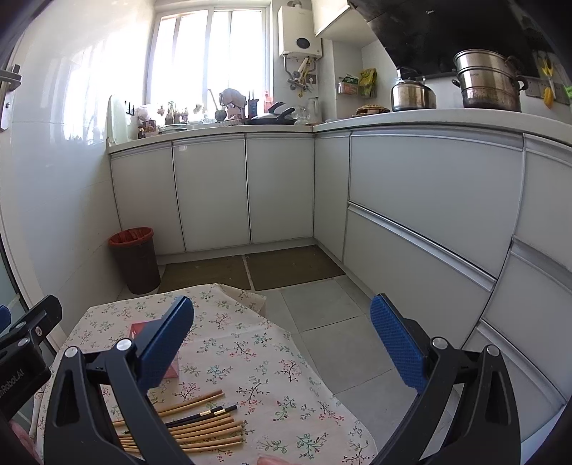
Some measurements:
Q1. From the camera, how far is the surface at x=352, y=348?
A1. ~27.1 inches

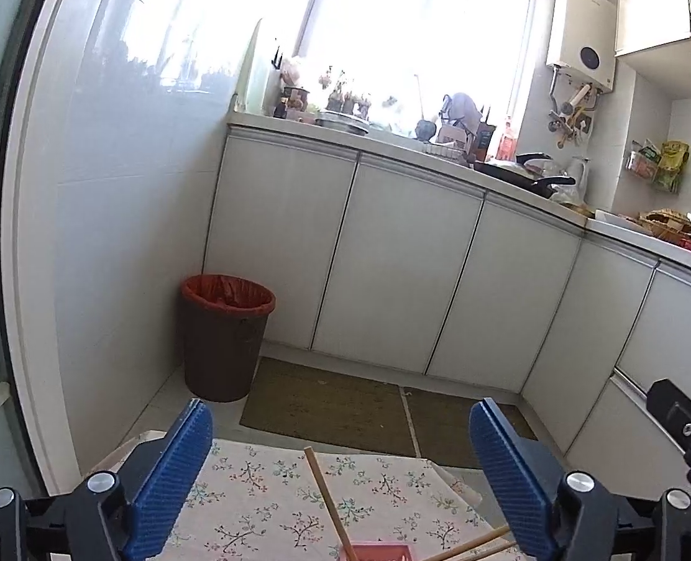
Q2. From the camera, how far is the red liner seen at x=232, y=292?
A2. ~43.6 inches

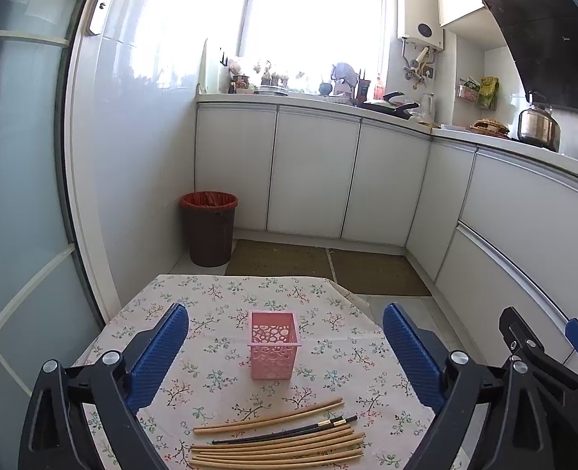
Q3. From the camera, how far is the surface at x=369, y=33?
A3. ~52.6 inches

